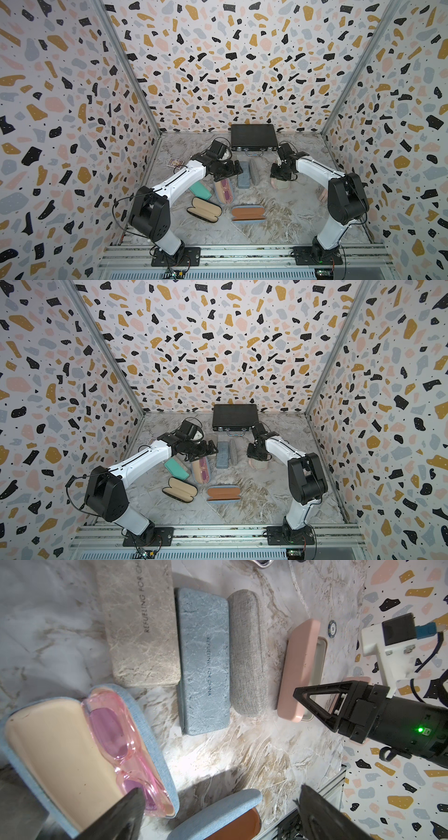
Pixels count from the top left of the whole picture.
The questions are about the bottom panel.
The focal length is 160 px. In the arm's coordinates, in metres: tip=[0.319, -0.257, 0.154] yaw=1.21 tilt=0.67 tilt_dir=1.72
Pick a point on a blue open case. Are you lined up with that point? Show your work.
Blue open case: at (48, 754)
Going straight down, the gripper lands at: (162, 731)
Error right in the image: about -0.098 m
Error up in the image: about 0.009 m (measured in the arm's xy plane; from this camera angle, the point appears below the landing spot)
Image right, in the arm's axes = (cos(yaw), sin(yaw)) = (cos(1.21), sin(1.21)) = (0.353, 0.936)
Image up, in the arm's axes = (-sin(yaw), cos(yaw)) = (-0.936, 0.353)
Move = error right * image right + error up * image up = -0.098 * (0.353, 0.936) + 0.009 * (-0.936, 0.353) = (-0.043, -0.089) m
Goal = tip + move = (0.319, -0.257) + (-0.043, -0.089) = (0.276, -0.346) m
Length of the move = sqrt((-0.043)^2 + (-0.089)^2) = 0.099 m
Lined up (within 0.02 m)? 0.099 >= 0.02, so no
